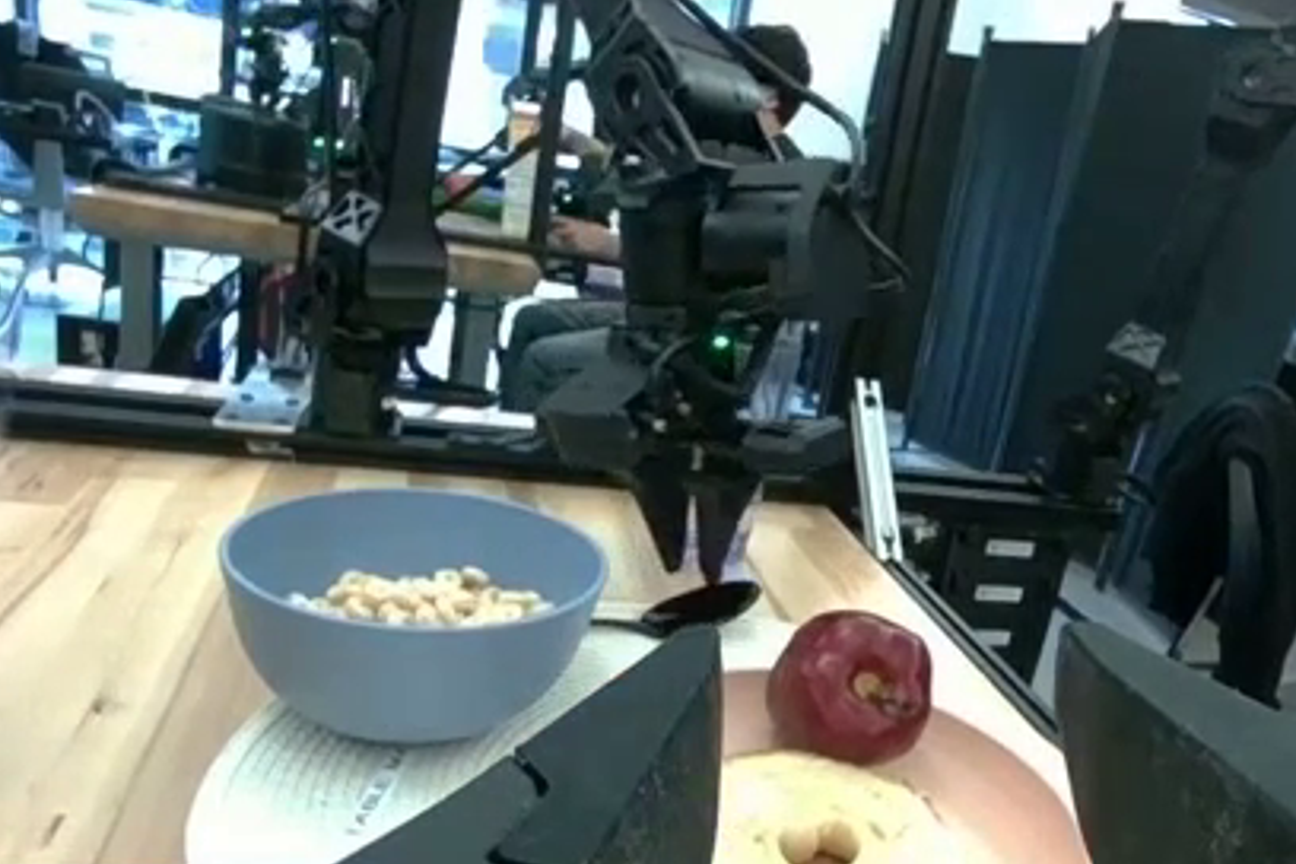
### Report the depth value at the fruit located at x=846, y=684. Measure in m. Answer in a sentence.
The depth of the fruit located at x=846, y=684 is 0.412 metres.

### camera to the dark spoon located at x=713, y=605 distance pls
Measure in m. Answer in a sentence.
Along the camera's viewing axis, the dark spoon located at x=713, y=605 is 0.594 metres out.

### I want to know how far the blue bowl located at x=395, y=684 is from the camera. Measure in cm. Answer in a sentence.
The z-distance from the camera to the blue bowl located at x=395, y=684 is 37.6 centimetres.

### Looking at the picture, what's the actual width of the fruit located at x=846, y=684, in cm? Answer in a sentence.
In reality, the fruit located at x=846, y=684 is 6.4 centimetres wide.

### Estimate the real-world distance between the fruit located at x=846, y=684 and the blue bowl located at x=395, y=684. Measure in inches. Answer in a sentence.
The straight-line distance between the fruit located at x=846, y=684 and the blue bowl located at x=395, y=684 is 6.7 inches.

